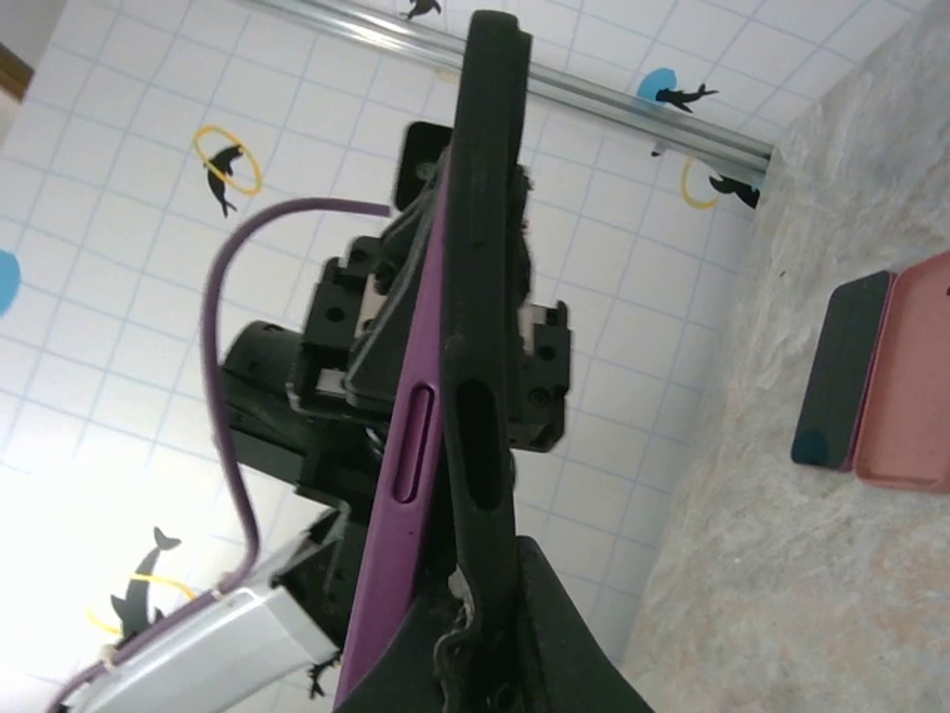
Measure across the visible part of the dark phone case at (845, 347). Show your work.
Real size ≈ 14.4 cm
Opposite edges: (819, 465), (861, 278)
Size in the image = √((861 − 819)² + (465 − 278)²) = 192 px
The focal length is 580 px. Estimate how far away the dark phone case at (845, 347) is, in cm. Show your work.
Depth = focal length × real size ÷ size in the image = 580 × 14.4 ÷ 192 = 43.5 cm
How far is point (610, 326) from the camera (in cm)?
75.8
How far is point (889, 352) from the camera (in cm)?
38.3
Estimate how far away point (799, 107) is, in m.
0.677
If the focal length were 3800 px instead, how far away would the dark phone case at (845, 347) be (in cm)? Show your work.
Depth = focal length × real size ÷ size in the image = 3800 × 14.4 ÷ 192 = 285.0 cm
